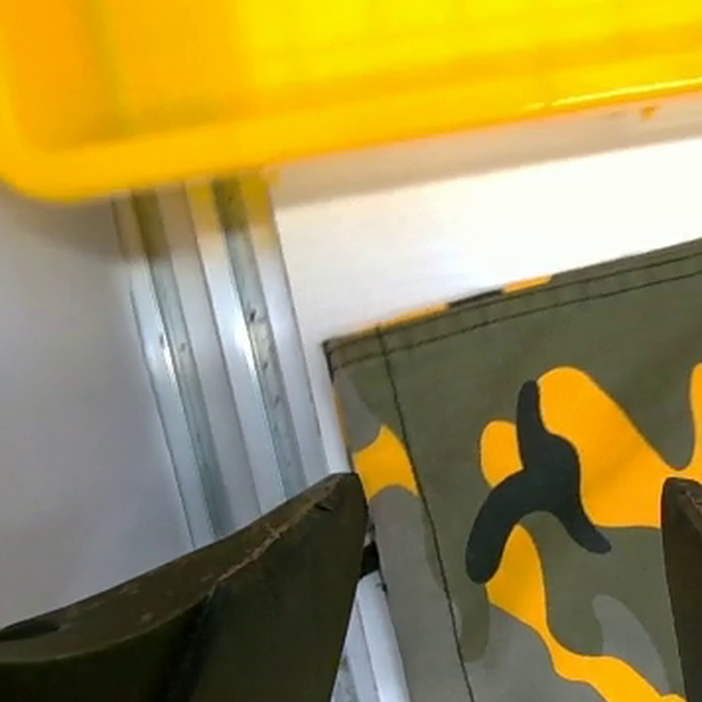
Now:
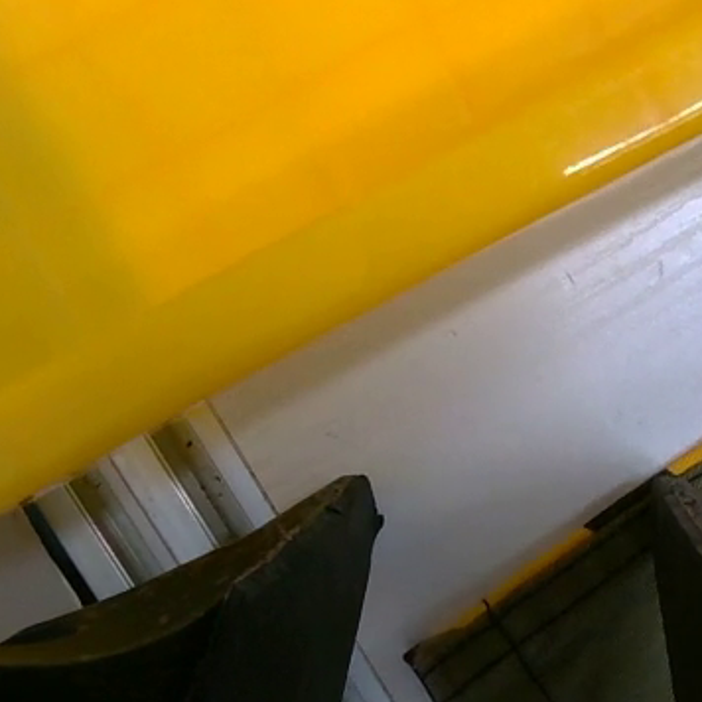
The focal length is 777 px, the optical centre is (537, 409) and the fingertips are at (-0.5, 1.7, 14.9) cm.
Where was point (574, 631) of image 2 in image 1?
[422, 354]
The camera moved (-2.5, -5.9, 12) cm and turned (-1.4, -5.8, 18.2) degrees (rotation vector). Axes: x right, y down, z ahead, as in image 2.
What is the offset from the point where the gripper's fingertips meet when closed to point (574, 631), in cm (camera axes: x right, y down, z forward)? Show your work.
In image 1: (422, 354)
Lens distortion: small
Without the rotation = (422, 354) rotated by (1.4, 5.8, -18.2) degrees = (486, 362)
Disparity in y = 362 - 631 = -269 px
Pixels from centre = 362 - 409 = -47 px
Depth = (focal length * move down - pixels from centre * move ahead) / disparity = (777 * (-5.9) - (-47) * 12) / (-269) = (-4584.3 - (-564)) / (-269) = -4020.3 / (-269) = 14.9 cm
Right of the camera = (x - centre x) * depth / focal length = (574 - 537) * 14.9 / 777 = 0.7 cm
Down from the camera = (y - centre y) * depth / focal length = (631 - 409) * 14.9 / 777 = 4.3 cm
Offset = (right, down, depth) - fingertips = (0.7, 4.3, 14.9) - (-0.5, 1.7, 14.9) = (1.2, 2.6, 0.0) cm
Between the fingers? maybe
